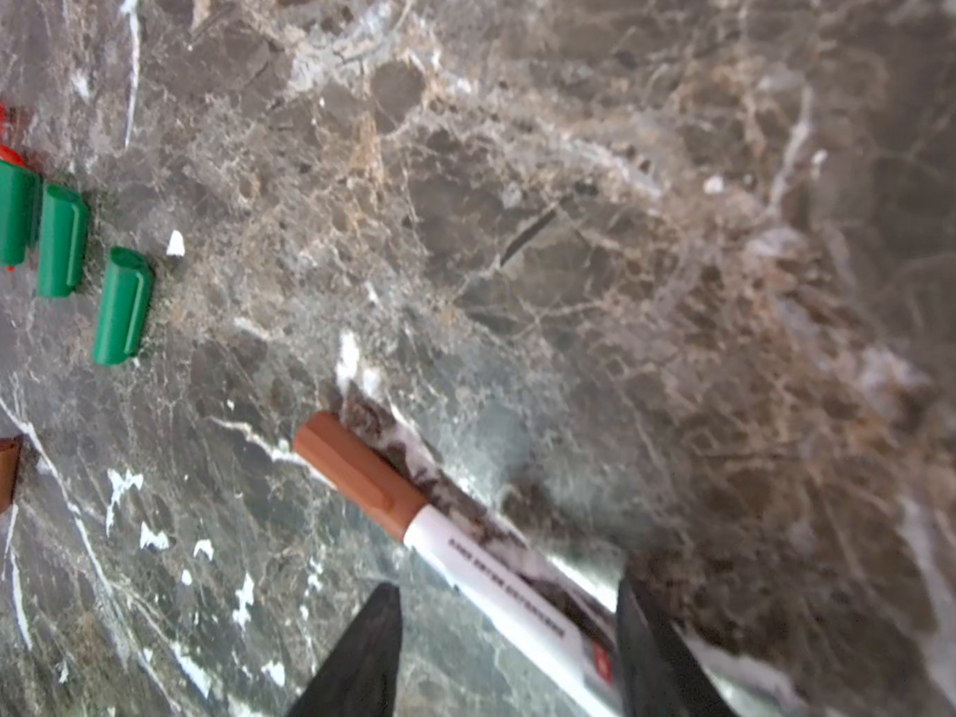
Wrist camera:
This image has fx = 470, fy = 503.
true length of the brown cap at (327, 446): 3.7 cm
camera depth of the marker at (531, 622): 9.7 cm
